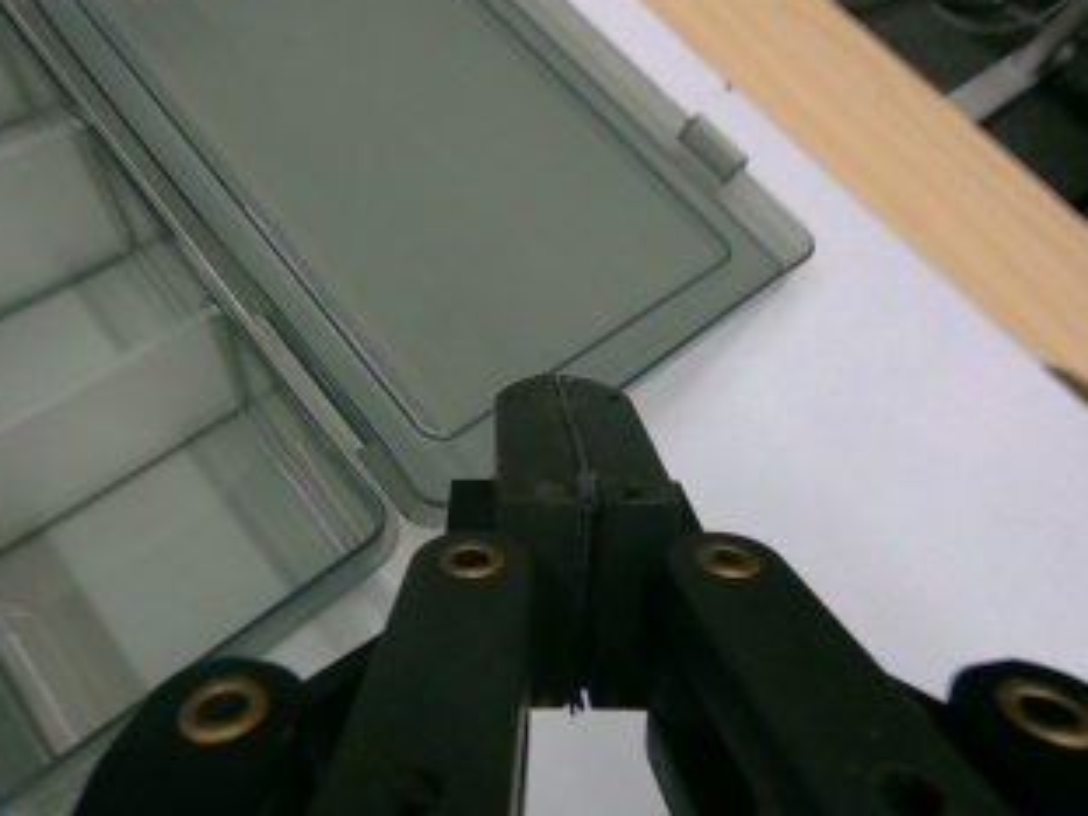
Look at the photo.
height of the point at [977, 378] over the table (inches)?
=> 0.0
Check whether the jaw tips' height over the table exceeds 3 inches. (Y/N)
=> N
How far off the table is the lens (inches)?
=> 6.3
